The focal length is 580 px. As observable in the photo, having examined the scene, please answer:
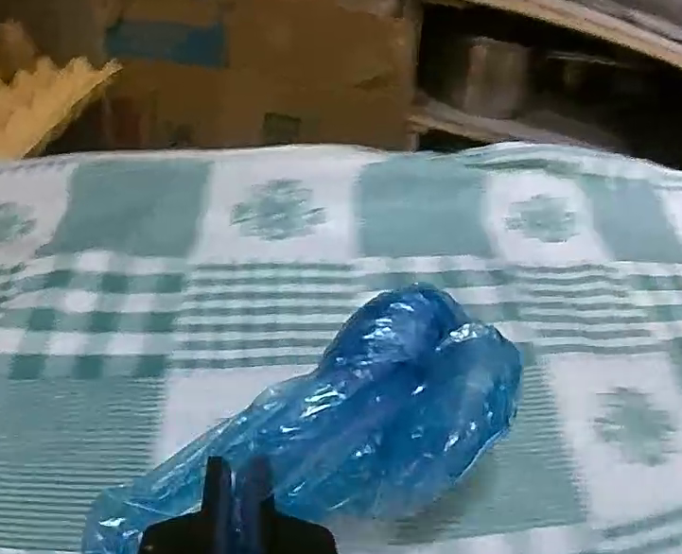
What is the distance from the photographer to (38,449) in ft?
0.593

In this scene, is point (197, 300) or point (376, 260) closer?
point (197, 300)

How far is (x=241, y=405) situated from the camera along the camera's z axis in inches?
8.32

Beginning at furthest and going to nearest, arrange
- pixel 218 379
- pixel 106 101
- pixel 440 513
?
pixel 106 101 → pixel 218 379 → pixel 440 513

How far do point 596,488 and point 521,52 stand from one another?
2.380ft

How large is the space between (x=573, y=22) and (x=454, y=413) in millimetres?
656

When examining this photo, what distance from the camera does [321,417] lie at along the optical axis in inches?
5.20

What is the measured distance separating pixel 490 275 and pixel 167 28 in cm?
50.6

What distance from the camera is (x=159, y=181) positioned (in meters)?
0.307

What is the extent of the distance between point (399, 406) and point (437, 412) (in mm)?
10

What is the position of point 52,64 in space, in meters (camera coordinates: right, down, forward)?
(-0.333, -0.265, 0.608)

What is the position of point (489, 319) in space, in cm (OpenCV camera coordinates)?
(7.0, 1.8, 26.6)

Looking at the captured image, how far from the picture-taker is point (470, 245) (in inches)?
12.27

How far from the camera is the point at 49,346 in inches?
8.59

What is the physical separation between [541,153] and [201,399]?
27.8cm

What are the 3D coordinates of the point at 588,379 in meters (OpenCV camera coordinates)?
(0.113, 0.043, 0.244)

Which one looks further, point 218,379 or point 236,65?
point 236,65

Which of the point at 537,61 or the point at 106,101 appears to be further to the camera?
the point at 537,61

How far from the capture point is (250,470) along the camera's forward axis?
0.117 m

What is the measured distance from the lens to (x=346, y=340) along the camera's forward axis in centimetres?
15.1

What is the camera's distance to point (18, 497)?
0.164m

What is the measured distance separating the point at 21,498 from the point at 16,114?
46.3cm

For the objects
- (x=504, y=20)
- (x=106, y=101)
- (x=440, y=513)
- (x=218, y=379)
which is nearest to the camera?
(x=440, y=513)
